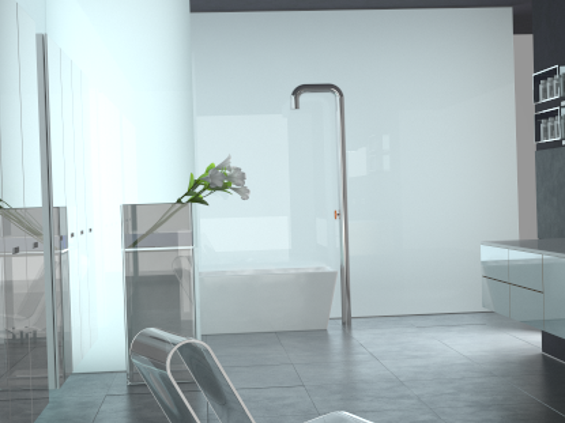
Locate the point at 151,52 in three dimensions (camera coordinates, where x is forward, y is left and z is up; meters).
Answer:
(10.78, 1.16, 1.41)

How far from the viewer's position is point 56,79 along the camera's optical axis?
313 inches

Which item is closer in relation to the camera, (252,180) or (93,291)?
(93,291)

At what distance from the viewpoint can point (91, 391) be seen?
9.75 meters

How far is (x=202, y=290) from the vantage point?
1347 cm

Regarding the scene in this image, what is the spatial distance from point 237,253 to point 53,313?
7.13 meters

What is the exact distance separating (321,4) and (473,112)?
2301 millimetres

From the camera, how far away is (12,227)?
594 centimetres

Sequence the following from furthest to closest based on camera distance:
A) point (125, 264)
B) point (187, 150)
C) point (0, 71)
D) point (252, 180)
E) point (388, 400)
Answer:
point (252, 180) → point (187, 150) → point (125, 264) → point (388, 400) → point (0, 71)

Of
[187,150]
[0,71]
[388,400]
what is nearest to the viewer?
[0,71]

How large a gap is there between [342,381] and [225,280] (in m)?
3.95

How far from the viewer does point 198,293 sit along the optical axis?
1082 cm

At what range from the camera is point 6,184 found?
579cm

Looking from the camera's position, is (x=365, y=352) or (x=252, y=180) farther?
(x=252, y=180)

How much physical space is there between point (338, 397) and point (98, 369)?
107 inches

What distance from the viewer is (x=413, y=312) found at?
1483 centimetres

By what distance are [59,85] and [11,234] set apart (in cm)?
241

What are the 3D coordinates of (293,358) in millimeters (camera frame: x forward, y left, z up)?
(11268, -103, -1374)

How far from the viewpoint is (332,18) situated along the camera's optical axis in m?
14.7

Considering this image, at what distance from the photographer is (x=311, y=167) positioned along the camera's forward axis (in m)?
14.7

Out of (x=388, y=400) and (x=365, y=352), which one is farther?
(x=365, y=352)

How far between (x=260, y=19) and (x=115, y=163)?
4510mm

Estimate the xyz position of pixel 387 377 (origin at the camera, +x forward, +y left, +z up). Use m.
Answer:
(9.89, -0.86, -1.36)
